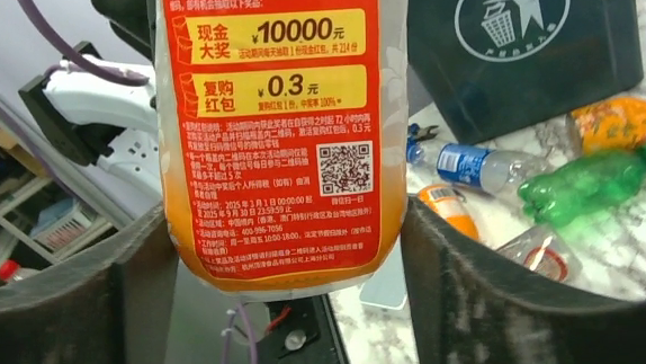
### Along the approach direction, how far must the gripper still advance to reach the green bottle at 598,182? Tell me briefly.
Approx. 189 mm.

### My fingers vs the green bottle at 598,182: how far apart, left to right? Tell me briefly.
About 307 mm right.

